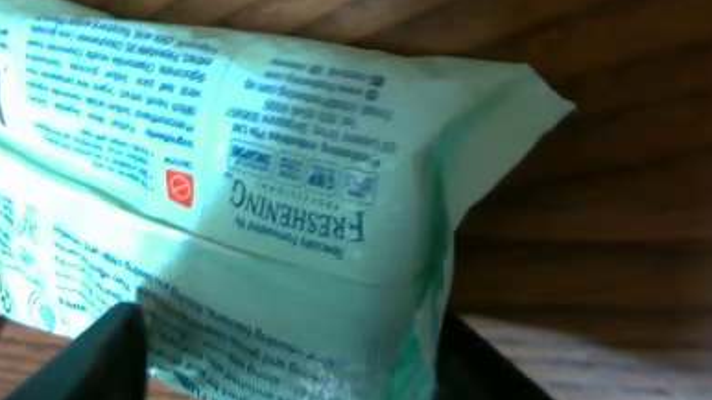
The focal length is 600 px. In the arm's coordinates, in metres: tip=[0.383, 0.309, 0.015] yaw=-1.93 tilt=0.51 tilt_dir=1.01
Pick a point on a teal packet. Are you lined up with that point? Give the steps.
Teal packet: at (224, 176)
Where the gripper would land: (285, 336)
Offset right in the image ~ -0.010 m
Offset up in the image ~ 0.026 m
Image right, in the arm's axes = (cos(yaw), sin(yaw)) = (cos(-1.93), sin(-1.93)) = (-0.352, -0.936)
Image up, in the arm's axes = (-sin(yaw), cos(yaw)) = (0.936, -0.352)
Move = offset right * image right + offset up * image up = -0.010 * (-0.352, -0.936) + 0.026 * (0.936, -0.352) = (0.028, 0.000) m
New position = tip + move = (0.383, 0.309) + (0.028, 0.000) = (0.411, 0.309) m
Length of the move = sqrt(0.028**2 + 0.000**2) = 0.028 m
Lined up (within 0.02 m)? 0.028 >= 0.02, so no
